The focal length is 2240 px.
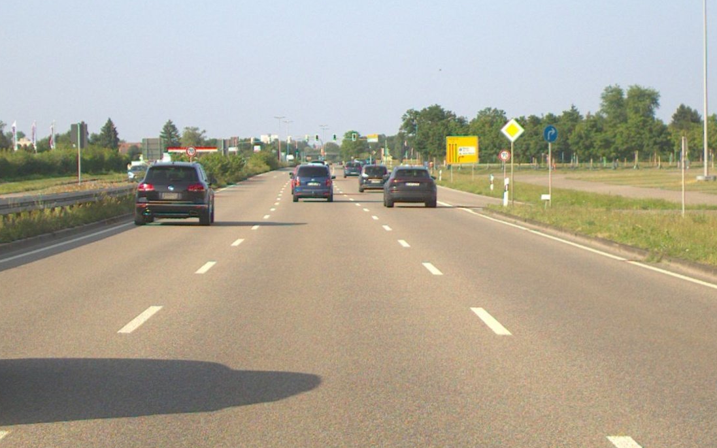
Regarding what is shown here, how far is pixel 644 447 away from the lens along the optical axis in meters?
12.5

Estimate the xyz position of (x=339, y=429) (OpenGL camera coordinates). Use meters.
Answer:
(-0.11, -1.20, -13.19)

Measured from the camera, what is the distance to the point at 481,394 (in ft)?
50.0

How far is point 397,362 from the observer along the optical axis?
1774 cm

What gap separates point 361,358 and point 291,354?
652 millimetres

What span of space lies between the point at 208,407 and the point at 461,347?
17.1ft

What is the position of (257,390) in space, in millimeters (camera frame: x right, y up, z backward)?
(-695, -1143, -15447)

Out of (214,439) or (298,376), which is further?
(298,376)

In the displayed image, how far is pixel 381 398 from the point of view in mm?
15085

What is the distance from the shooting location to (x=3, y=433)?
1283cm

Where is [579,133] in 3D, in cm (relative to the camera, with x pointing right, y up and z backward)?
(754, 308, -7652)

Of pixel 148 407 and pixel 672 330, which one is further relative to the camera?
pixel 672 330

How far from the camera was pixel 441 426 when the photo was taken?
43.9 feet

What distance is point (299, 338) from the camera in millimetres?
20020

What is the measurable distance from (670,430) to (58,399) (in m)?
4.04

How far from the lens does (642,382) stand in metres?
16.3

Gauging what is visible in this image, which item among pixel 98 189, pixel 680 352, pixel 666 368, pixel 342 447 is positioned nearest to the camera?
pixel 342 447

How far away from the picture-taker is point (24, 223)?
4253 centimetres

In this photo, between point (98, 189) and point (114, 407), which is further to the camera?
point (98, 189)

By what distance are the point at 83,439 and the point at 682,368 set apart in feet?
21.8

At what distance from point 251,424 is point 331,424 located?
48 centimetres

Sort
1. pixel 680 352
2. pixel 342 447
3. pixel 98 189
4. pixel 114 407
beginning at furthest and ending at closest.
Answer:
pixel 98 189, pixel 680 352, pixel 114 407, pixel 342 447

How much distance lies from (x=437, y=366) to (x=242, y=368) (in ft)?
5.03
